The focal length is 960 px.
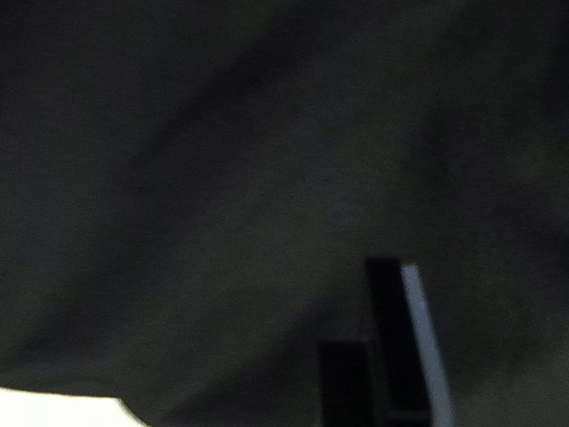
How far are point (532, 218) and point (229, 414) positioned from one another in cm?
8.7

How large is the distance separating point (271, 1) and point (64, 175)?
6.2cm

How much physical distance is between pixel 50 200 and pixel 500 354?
10.8cm

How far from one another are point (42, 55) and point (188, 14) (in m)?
0.036

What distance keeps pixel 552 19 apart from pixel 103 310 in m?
0.118

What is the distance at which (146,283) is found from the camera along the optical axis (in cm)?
22.8

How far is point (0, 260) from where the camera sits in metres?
0.232

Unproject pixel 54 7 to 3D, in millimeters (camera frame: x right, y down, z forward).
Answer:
(-51, -45, 223)

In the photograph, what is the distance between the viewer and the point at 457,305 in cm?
21.2

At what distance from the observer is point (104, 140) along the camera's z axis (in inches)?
8.90

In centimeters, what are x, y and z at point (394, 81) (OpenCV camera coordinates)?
(2.3, -2.7, 21.0)

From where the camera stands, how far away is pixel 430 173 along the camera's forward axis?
211mm

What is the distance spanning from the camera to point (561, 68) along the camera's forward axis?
0.197 meters

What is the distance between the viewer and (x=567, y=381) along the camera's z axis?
0.204 metres

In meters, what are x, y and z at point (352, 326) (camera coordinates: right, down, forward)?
(0.016, 0.026, 0.225)

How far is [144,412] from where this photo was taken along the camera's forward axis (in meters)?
0.239

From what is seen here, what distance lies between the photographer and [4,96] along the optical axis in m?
0.229

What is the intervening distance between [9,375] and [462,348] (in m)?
0.110
